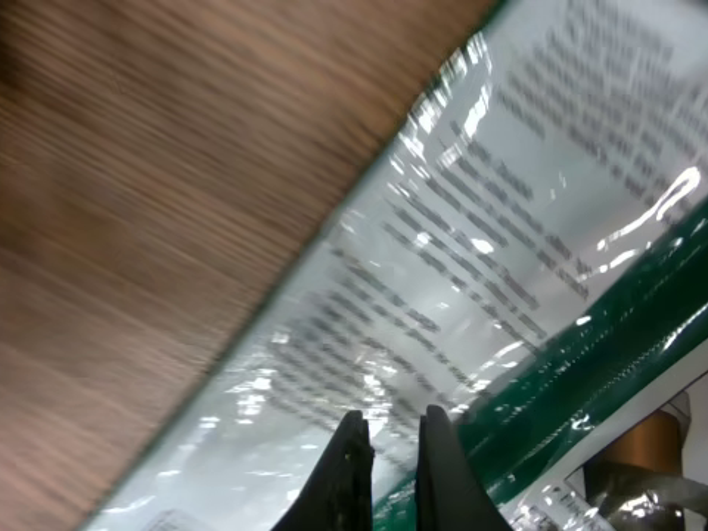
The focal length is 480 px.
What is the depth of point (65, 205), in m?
0.12
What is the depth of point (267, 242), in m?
0.12
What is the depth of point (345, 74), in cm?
10.7
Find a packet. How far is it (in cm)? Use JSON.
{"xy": [598, 111], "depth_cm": 8.8}
